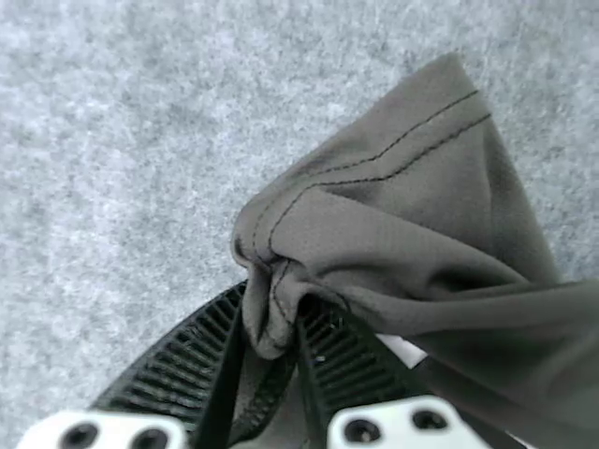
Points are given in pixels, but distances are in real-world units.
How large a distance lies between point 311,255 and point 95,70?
69 mm

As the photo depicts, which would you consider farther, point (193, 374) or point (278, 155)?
point (278, 155)

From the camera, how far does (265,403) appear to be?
11.3 cm

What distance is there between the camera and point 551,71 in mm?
104

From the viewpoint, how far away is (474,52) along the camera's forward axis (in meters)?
0.10

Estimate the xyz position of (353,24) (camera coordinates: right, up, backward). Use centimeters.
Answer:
(1.5, 4.7, -10.2)

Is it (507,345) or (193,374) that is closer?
(193,374)

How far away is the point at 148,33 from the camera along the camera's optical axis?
10.2 cm

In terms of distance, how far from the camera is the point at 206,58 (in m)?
0.10

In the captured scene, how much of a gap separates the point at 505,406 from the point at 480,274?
0.125ft

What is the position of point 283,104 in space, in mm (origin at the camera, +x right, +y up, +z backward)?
(-1, 29, -105)

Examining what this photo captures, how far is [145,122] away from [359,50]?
0.06 metres

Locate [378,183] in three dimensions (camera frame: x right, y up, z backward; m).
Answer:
(0.022, 0.009, -0.104)

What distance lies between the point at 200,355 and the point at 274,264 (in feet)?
0.10

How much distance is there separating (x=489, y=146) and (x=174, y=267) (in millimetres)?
85

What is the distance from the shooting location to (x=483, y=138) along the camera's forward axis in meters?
0.10

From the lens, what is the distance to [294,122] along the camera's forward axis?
4.17 inches

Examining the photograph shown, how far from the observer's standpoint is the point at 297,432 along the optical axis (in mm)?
115

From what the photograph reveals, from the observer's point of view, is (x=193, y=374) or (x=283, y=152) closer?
(x=193, y=374)

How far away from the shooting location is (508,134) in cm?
10.7

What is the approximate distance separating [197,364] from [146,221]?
0.133ft
